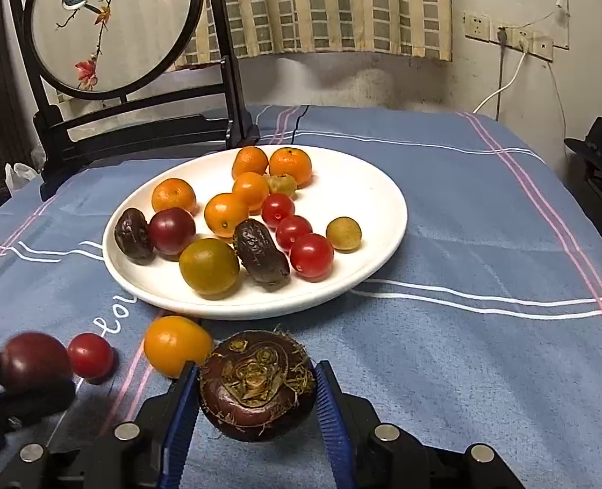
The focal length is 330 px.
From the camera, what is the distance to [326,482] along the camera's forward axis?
12.6 cm

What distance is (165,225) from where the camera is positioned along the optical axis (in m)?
0.242

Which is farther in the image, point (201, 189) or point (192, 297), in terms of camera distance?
point (201, 189)

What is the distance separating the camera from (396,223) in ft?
0.803

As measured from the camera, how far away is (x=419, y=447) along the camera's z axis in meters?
0.068

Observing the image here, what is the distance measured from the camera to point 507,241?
0.267 metres

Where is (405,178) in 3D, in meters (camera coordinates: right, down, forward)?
(0.123, -0.079, 0.371)

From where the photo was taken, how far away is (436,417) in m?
0.150

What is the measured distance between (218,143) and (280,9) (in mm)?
697

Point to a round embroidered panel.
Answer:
(112, 6)

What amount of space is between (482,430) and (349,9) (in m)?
1.056

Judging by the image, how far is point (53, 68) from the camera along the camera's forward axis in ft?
1.186

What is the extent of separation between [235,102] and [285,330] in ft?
1.082

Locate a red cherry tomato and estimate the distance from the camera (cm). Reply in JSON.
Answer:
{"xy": [90, 356], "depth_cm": 16.6}

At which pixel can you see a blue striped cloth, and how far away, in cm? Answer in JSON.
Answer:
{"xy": [499, 350], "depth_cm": 17.9}

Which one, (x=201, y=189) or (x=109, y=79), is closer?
(x=201, y=189)

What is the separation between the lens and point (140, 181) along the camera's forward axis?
0.415 metres

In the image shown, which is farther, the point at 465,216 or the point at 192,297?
the point at 465,216

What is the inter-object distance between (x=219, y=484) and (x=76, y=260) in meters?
0.258

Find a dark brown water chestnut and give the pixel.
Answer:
(258, 385)

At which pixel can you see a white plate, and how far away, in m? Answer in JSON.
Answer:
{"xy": [375, 189], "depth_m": 0.305}

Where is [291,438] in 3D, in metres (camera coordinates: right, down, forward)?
(-0.002, 0.097, 0.146)
